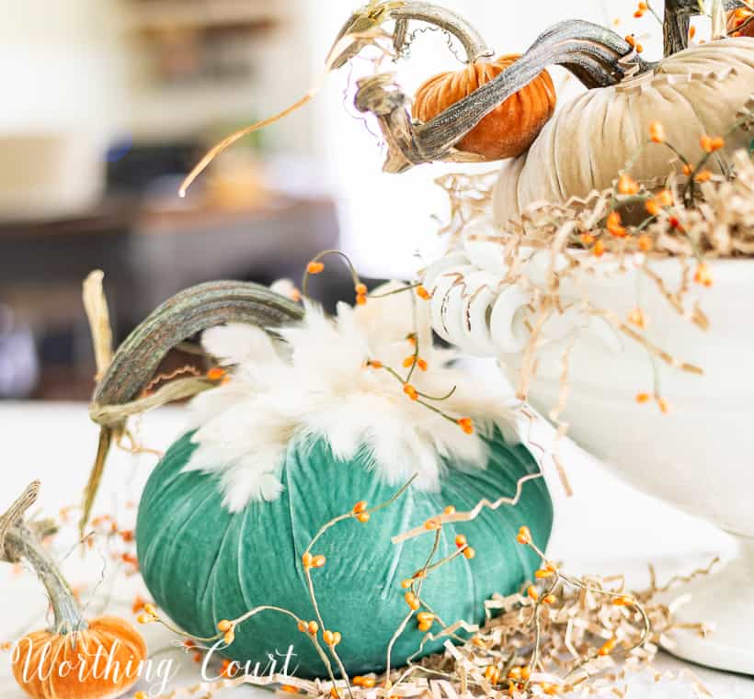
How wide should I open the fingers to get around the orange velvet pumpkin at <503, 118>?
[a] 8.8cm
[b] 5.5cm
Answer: [b] 5.5cm
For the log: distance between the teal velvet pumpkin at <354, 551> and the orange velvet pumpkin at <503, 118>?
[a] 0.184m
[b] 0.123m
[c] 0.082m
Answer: [a] 0.184m
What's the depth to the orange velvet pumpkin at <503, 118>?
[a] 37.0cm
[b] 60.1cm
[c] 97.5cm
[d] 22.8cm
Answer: [b] 60.1cm
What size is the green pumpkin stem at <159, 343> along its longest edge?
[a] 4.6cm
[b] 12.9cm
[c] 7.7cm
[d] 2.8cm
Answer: [b] 12.9cm
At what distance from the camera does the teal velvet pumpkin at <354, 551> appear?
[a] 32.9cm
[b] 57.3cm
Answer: [b] 57.3cm
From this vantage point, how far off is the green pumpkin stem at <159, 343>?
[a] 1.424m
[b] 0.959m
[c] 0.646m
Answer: [c] 0.646m
